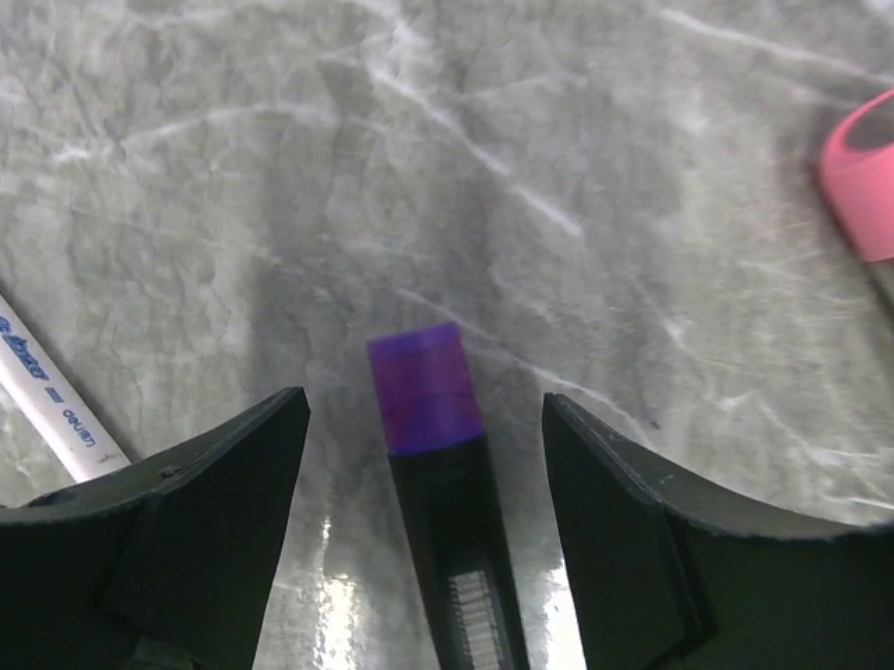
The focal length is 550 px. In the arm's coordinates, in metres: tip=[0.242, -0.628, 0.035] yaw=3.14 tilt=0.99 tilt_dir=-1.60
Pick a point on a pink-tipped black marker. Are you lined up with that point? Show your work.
Pink-tipped black marker: pixel (439, 454)
Where the gripper would land if lowered straight down: (423, 403)
Error right in the picture ≈ 0.004 m
Error up in the picture ≈ -0.014 m
Picture right, in the arm's axes = (cos(yaw), sin(yaw)) = (cos(3.14), sin(3.14)) = (-1.000, 0.002)
Picture up, in the arm's axes = (-sin(yaw), cos(yaw)) = (-0.002, -1.000)
Move = error right * picture right + error up * picture up = 0.004 * (-1.000, 0.002) + (-0.014) * (-0.002, -1.000) = (-0.004, 0.014) m
Goal = tip + move = (0.242, -0.628) + (-0.004, 0.014) = (0.238, -0.614) m
Length of the move = sqrt((-0.004)^2 + 0.014^2) = 0.015 m
Lined up (within 0.02 m)? 0.015 < 0.02, so yes
